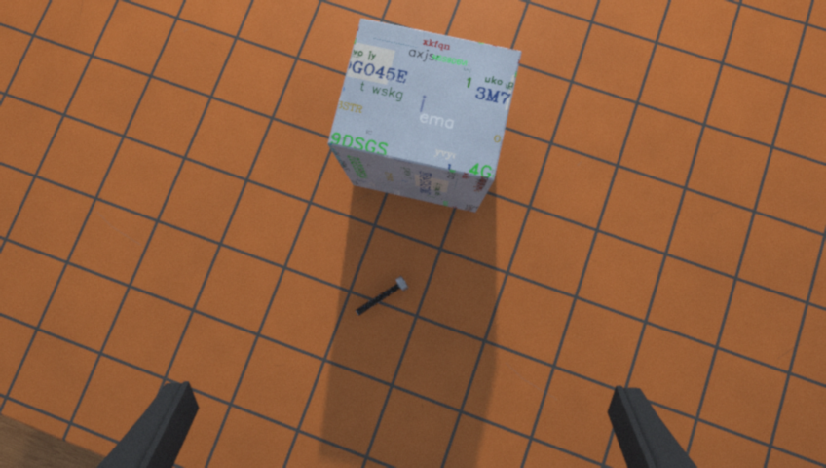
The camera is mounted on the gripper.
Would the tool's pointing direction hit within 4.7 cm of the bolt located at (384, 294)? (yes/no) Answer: No.
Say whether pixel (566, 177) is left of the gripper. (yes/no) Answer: No.
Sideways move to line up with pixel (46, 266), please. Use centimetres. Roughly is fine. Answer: The left/right gap between the gripper fingers and pixel (46, 266) measures 24 cm to the left.
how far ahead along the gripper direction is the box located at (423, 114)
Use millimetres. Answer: In the pointing direction, the distance still to close between the jaws and the box located at (423, 114) is 154 mm.
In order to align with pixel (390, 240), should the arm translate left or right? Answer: From the hand's current position, pixel (390, 240) is to the left.
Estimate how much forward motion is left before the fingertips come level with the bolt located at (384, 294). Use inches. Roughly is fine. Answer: The forward offset of the bolt located at (384, 294) from the gripper's fingertips along the tool axis is 6 in.
